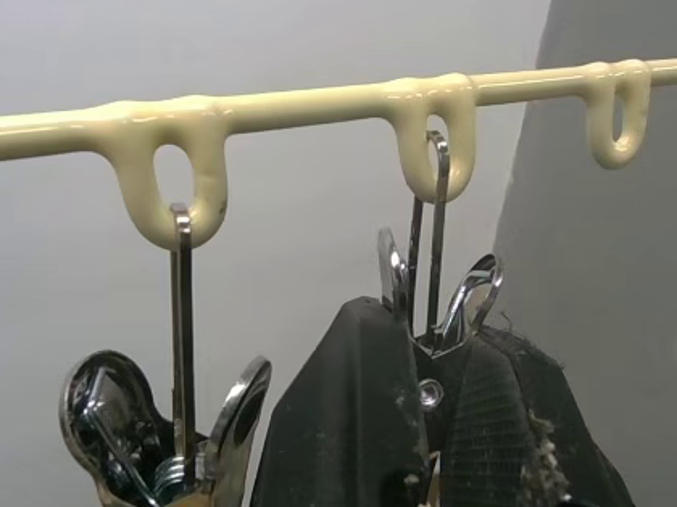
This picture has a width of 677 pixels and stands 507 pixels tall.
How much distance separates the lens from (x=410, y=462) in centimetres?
6.4

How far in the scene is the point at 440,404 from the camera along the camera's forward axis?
0.09m

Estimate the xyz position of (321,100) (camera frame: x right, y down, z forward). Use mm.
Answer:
(-3, -25, 104)

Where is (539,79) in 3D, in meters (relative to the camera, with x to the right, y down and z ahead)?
(0.040, -0.034, 0.125)

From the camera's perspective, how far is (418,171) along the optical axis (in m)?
0.11

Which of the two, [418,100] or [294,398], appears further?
[418,100]

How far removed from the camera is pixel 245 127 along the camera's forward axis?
0.10 meters

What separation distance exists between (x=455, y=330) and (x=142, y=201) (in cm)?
5.2

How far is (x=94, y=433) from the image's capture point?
101 millimetres

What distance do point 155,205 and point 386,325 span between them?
0.04m

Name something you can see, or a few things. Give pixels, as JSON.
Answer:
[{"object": "metal clip", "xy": [432, 300]}]

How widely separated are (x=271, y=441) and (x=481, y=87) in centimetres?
7.8

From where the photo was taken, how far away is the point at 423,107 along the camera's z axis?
0.11 m

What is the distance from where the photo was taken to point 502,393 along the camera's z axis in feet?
0.25

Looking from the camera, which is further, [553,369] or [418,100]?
[418,100]

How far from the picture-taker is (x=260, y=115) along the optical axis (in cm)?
10.2
